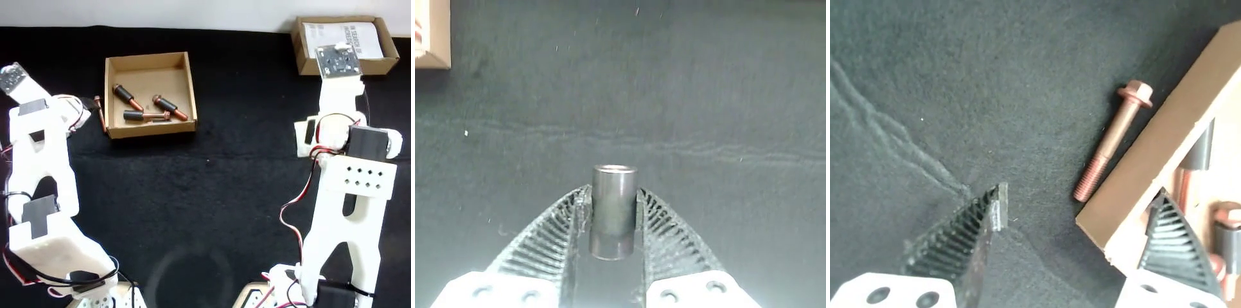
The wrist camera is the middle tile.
Taking depth into account, the spot at pixel (490, 82) and the sleeve at (614, 212) are 21.1 centimetres apart.
Taking depth into account, the spot at pixel (791, 145) and the spot at pixel (425, 286) are 37.7 centimetres apart.
Taking depth into account, the spot at pixel (529, 119) and the spot at pixel (771, 112) are 24.6 centimetres apart.
Taking depth into account, the spot at pixel (532, 15) and the spot at pixel (794, 282) are 37.5 centimetres apart.
